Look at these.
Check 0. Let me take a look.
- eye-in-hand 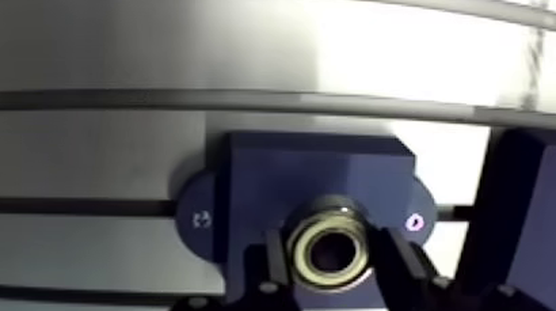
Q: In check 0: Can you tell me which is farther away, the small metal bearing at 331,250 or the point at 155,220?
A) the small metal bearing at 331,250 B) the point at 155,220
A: B
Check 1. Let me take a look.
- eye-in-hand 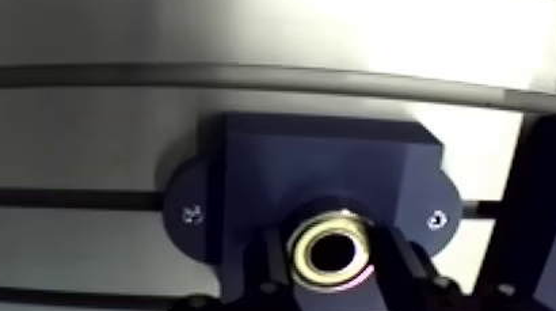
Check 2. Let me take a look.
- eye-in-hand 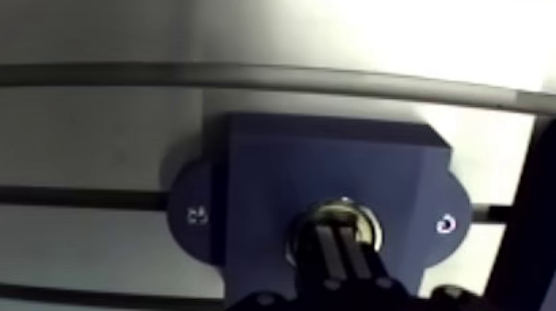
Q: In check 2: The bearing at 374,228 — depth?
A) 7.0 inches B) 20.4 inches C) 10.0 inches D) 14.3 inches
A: A
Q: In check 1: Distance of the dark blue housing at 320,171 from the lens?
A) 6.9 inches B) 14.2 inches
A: A
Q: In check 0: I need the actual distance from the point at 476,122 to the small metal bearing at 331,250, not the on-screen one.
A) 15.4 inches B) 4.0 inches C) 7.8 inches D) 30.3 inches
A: B
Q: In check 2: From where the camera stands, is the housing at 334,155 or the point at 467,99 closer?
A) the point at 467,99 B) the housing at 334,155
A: B
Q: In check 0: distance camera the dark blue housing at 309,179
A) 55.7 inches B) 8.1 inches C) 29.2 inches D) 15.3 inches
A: B
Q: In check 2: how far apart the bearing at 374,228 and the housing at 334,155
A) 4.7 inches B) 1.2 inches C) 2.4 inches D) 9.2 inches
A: B
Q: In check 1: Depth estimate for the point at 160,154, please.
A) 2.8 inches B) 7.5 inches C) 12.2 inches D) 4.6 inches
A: B
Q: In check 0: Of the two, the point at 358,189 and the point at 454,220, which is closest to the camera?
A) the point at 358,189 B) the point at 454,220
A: A
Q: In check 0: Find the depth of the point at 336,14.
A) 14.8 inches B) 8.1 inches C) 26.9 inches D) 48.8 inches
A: B
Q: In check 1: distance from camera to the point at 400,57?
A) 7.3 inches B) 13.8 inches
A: A
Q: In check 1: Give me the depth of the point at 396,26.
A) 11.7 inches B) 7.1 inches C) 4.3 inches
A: B
